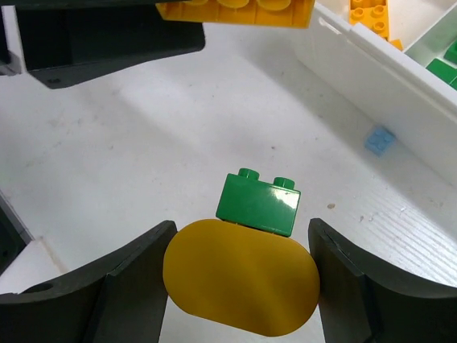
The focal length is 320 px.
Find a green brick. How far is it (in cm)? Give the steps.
Location: (259, 202)
Endpoints: (222, 191), (296, 210)
Size in pixels = sqrt((296 - 222)**2 + (210 - 191)**2) = 76 px
Physical size ~ 3.1 cm
Depth = focal length * physical size / size in pixels = 320 * 3.1 / 76 = 13.1 cm
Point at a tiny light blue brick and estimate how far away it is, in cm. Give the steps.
Location: (379, 138)
Endpoints: (370, 151), (387, 130)
Size in pixels = sqrt((387 - 370)**2 + (151 - 130)**2) = 27 px
Physical size ~ 2.0 cm
Depth = focal length * physical size / size in pixels = 320 * 2.0 / 27 = 23.7 cm
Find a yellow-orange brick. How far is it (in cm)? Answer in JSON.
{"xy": [236, 7], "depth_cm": 11.8}
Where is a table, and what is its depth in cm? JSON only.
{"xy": [116, 143], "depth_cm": 31.6}
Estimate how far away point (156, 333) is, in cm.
11.6
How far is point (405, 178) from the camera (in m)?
0.243
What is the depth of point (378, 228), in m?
0.238
